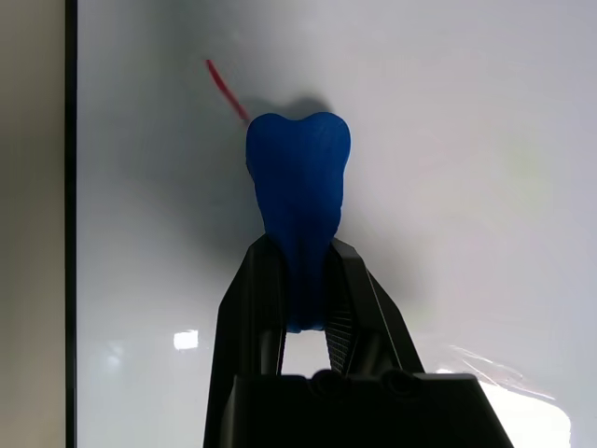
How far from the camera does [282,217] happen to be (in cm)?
11.8

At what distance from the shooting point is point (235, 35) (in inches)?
5.11

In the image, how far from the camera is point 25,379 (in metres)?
0.143

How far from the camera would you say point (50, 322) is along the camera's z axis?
5.71 inches

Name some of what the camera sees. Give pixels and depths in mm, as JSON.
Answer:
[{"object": "short red stroke", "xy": [228, 91], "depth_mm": 135}, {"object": "blue eraser", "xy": [299, 177], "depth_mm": 118}]

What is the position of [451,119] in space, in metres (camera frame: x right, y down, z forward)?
(0.060, -0.040, 0.140)

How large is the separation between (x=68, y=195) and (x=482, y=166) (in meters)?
0.163

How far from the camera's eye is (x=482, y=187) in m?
0.148

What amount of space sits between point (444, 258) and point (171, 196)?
11.4 cm

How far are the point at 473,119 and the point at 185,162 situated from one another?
112 millimetres

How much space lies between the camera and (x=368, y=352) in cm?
8.6

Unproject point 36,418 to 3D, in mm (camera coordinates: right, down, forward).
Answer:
(-103, 79, 146)

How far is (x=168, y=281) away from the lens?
0.491ft

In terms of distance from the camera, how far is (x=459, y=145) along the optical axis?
14.3cm
